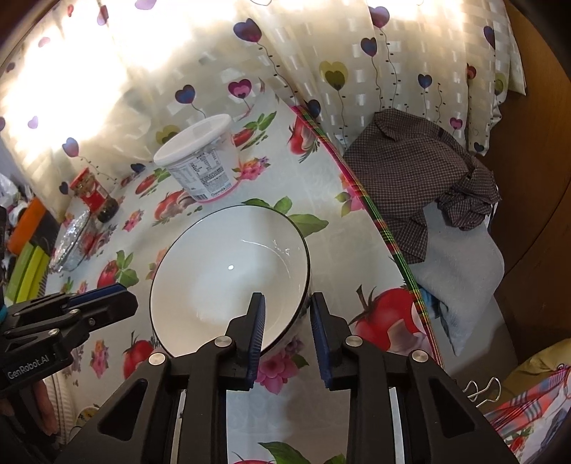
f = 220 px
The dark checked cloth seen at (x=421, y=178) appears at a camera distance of 0.37 meters.
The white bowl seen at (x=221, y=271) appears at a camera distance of 0.17 meters.
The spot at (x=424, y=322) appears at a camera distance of 0.13 meters.
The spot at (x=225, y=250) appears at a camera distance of 0.17 meters.
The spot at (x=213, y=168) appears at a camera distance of 0.25 meters.
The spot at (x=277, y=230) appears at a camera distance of 0.15 meters.
